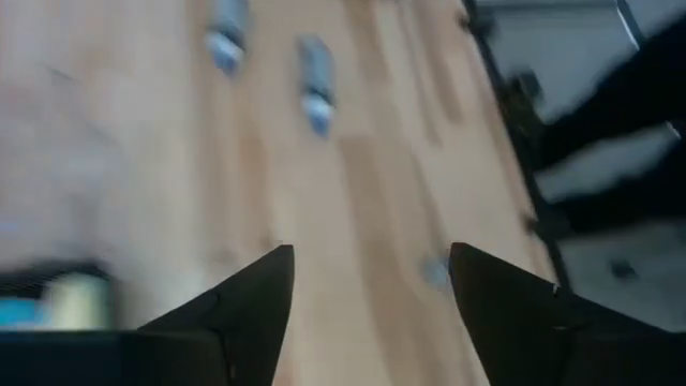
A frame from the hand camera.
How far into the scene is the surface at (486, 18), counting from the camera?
20.3 in
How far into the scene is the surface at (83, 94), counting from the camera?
15.9 in
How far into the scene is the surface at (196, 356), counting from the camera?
1.9 in
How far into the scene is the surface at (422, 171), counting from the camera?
17.2 in
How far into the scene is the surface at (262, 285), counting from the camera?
3.0 in
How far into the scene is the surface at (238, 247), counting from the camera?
14.9 in
